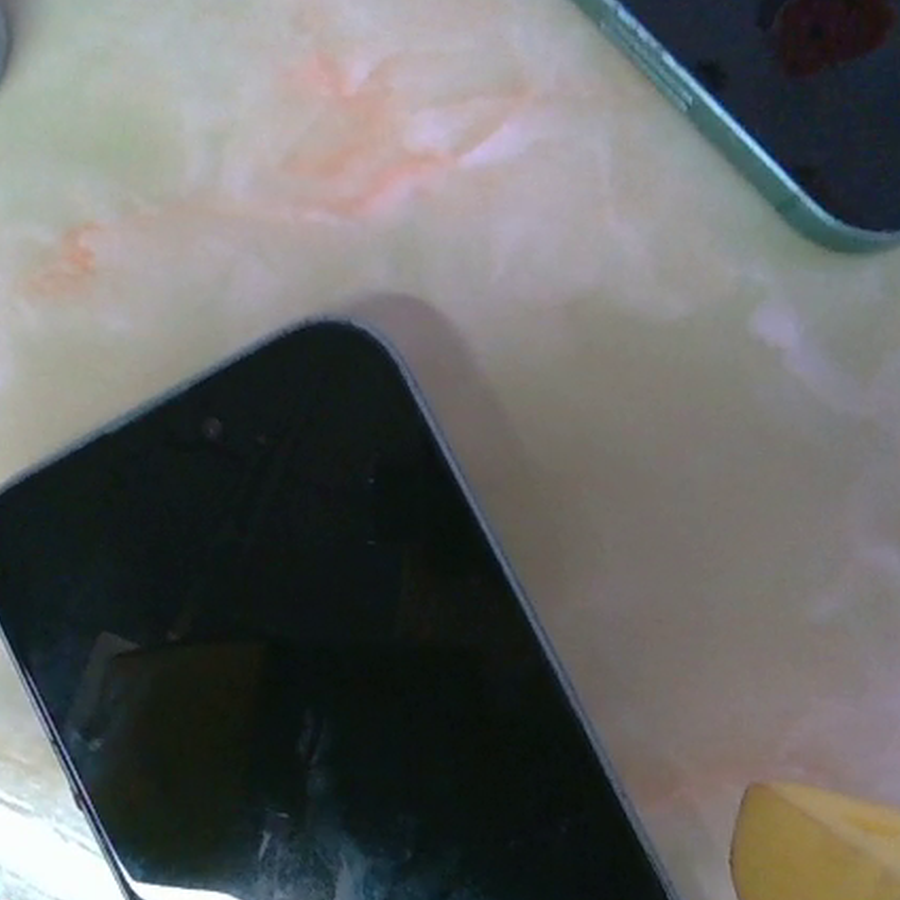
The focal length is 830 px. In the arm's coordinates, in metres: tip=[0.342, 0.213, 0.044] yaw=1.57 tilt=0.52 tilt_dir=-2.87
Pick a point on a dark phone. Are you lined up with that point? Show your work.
Dark phone: pixel (334, 720)
Spot straight below the gripper: (377, 783)
Error right in the picture: about -0.006 m
Error up in the picture: about 0.009 m
Picture right, in the arm's axes = (cos(yaw), sin(yaw)) = (cos(1.57), sin(1.57)) = (0.001, 1.000)
Picture up, in the arm's axes = (-sin(yaw), cos(yaw)) = (-1.000, 0.001)
Move = error right * picture right + error up * picture up = -0.006 * (0.001, 1.000) + 0.009 * (-1.000, 0.001) = (-0.009, -0.006) m
Target = tip + move = (0.342, 0.213) + (-0.009, -0.006) = (0.333, 0.207) m
Length of the move = sqrt((-0.009)^2 + (-0.006)^2) = 0.011 m
Lined up (within 0.02 m)? 0.011 < 0.02, so yes
